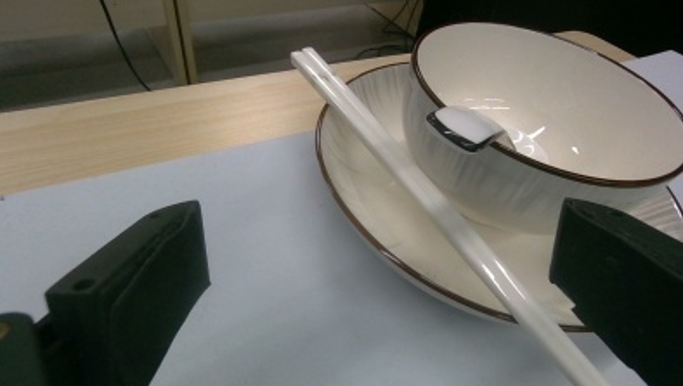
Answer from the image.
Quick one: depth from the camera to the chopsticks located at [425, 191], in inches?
Roughly 5.9 inches.
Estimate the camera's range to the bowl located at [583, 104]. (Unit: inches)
I'd say 7.2 inches.
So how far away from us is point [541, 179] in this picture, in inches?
4.8 inches, roughly.
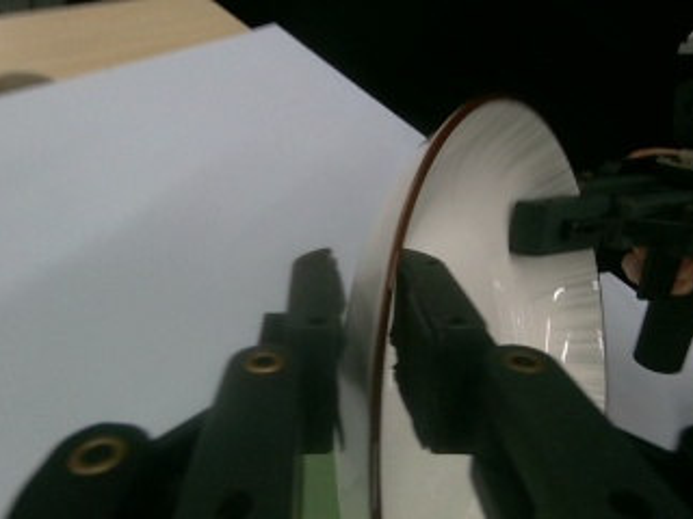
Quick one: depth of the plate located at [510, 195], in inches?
Roughly 7.8 inches.
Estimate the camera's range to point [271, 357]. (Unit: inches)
I'd say 2.7 inches.
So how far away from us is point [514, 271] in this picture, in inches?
8.0 inches, roughly.
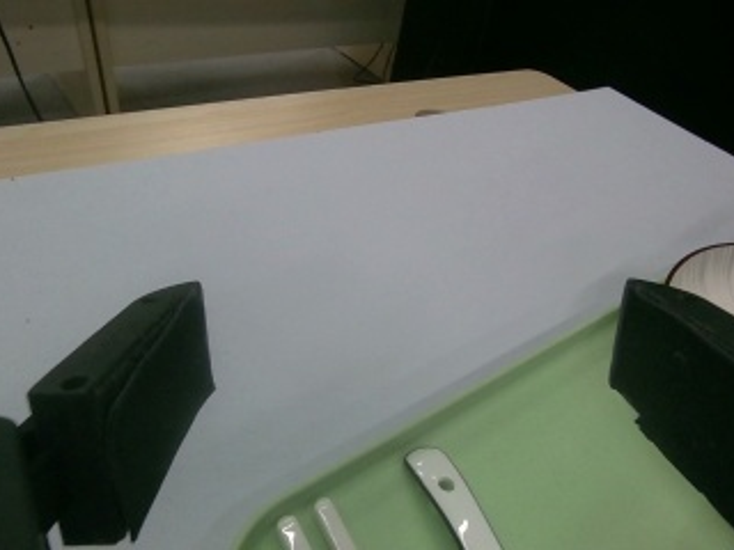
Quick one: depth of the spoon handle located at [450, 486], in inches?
Roughly 7.6 inches.
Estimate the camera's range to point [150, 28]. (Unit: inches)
I'd say 51.5 inches.
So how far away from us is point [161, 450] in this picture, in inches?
2.8 inches, roughly.
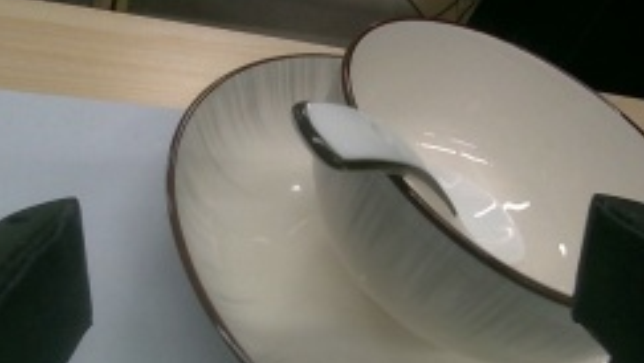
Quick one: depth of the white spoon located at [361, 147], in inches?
Roughly 4.3 inches.
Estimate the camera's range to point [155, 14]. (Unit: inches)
I'd say 59.6 inches.
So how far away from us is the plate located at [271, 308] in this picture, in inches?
6.9 inches, roughly.
